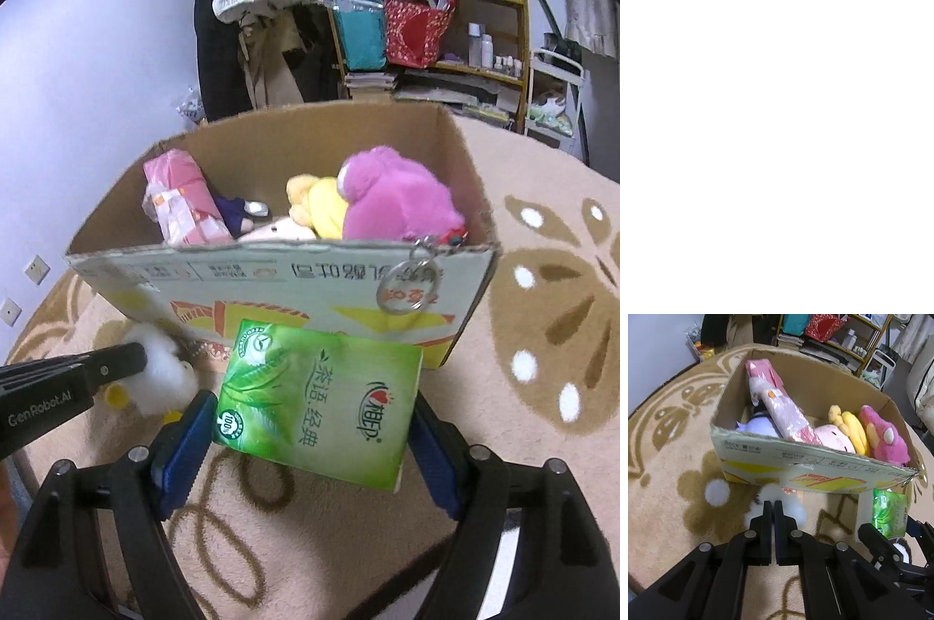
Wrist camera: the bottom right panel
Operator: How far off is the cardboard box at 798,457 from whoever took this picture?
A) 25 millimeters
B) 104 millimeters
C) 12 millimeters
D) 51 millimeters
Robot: B
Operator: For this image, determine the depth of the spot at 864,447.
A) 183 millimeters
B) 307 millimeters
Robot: A
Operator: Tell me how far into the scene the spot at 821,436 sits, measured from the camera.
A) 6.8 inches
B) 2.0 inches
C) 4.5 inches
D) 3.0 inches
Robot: A
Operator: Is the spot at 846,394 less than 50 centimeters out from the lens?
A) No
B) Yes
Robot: B
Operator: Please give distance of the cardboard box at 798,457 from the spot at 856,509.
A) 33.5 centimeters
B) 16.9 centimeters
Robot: B
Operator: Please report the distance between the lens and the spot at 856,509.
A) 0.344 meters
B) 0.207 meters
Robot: B
